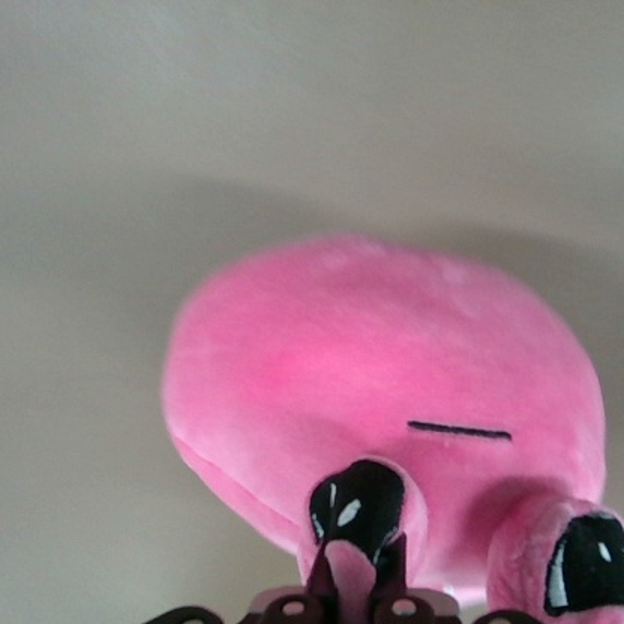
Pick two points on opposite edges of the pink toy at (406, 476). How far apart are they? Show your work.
Actual span ≈ 12.5 cm
Opposite edges: (246, 518), (603, 425)
Span in the image = sqrt((603 - 246)^2 + (518 - 425)^2) = 369 px
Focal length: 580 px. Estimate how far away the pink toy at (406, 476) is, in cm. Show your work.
Depth = focal length * actual span / span in the image = 580 * 12.5 / 369 = 19.6 cm
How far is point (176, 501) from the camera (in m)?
0.520
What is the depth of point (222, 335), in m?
0.205
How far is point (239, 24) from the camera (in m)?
0.361
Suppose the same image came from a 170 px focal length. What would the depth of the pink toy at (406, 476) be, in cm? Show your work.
Depth = focal length * actual span / span in the image = 170 * 12.5 / 369 = 5.8 cm
